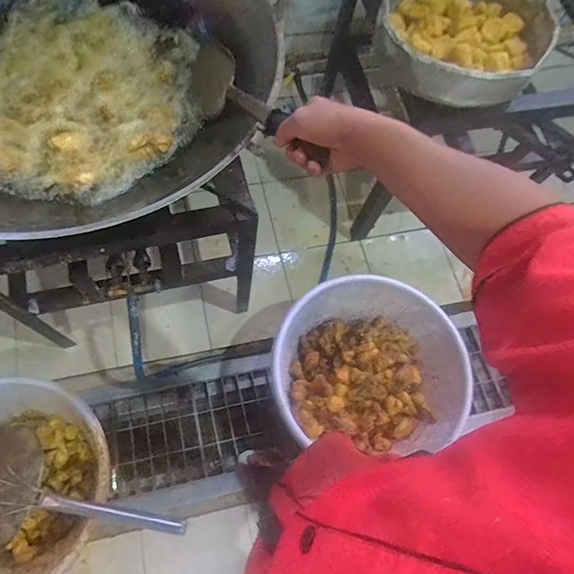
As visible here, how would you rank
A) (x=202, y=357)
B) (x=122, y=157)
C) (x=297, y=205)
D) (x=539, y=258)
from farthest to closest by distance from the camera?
1. (x=297, y=205)
2. (x=202, y=357)
3. (x=122, y=157)
4. (x=539, y=258)

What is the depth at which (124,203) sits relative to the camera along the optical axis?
87.5cm

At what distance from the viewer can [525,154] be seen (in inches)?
54.05

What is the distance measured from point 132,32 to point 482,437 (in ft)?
3.386

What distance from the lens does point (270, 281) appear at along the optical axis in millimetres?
1498

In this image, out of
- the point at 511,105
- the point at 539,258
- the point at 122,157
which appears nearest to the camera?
the point at 539,258

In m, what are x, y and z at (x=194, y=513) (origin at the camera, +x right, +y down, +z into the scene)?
(-0.267, 0.649, 1.186)

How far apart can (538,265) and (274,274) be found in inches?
47.65

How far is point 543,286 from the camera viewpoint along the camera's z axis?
31.3cm

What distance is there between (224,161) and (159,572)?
3.626 feet

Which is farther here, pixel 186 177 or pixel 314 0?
pixel 314 0

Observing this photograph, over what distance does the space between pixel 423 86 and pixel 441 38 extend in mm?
129

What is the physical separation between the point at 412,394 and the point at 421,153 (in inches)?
36.35

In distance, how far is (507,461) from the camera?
0.748ft

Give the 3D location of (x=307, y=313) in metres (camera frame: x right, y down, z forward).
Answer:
(0.056, 0.077, 1.238)

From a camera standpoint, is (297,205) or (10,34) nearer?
(10,34)

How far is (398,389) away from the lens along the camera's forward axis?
1201 mm

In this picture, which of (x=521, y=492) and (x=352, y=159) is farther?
(x=352, y=159)

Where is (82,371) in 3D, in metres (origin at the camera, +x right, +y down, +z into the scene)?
(-0.647, 0.266, 1.293)

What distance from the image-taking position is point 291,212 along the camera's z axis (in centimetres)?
161.0

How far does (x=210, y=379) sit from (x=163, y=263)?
54.0 cm

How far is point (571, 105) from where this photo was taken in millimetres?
1195

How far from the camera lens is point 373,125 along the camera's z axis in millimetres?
437
